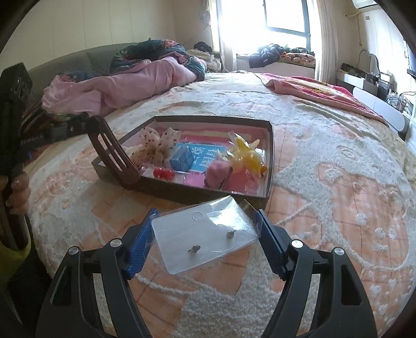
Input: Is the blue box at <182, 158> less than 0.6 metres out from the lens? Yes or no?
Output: yes
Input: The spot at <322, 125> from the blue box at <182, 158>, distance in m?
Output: The distance separating the spot at <322, 125> and the blue box at <182, 158> is roughly 0.425 metres.
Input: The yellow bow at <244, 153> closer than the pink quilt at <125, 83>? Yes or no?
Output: yes
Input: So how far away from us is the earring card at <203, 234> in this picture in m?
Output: The camera depth at the earring card at <203, 234> is 0.093 metres.
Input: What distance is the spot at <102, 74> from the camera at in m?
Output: From the lens, the spot at <102, 74> is about 1.010 metres away.
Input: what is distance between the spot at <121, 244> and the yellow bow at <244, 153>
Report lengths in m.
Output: The distance of the spot at <121, 244> from the yellow bow at <244, 153> is about 0.192 metres.
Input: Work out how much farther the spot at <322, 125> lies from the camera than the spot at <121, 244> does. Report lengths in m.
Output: The offset in depth of the spot at <322, 125> relative to the spot at <121, 244> is 0.307 metres.
